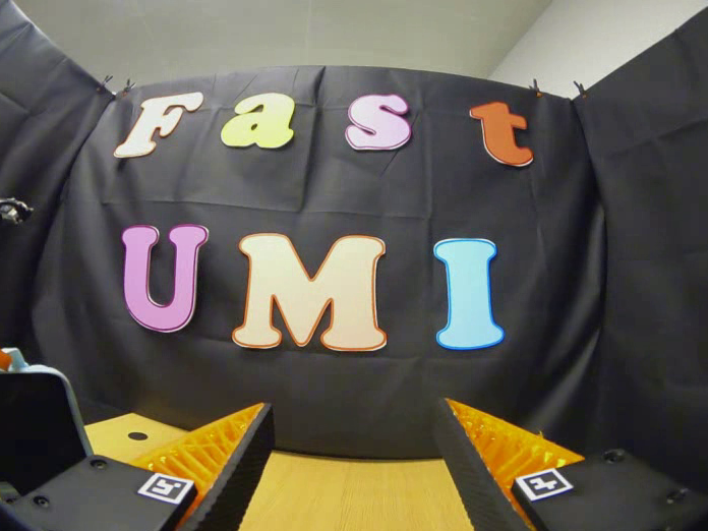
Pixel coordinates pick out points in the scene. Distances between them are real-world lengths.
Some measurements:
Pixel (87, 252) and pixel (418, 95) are 1.198 m apart.
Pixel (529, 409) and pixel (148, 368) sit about 1.054 m from each other.
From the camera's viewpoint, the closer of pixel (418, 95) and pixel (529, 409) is pixel (529, 409).
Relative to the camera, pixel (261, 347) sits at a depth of 0.719 m.
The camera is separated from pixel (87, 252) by 0.753 m.
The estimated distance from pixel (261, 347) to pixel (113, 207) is 0.673 m.
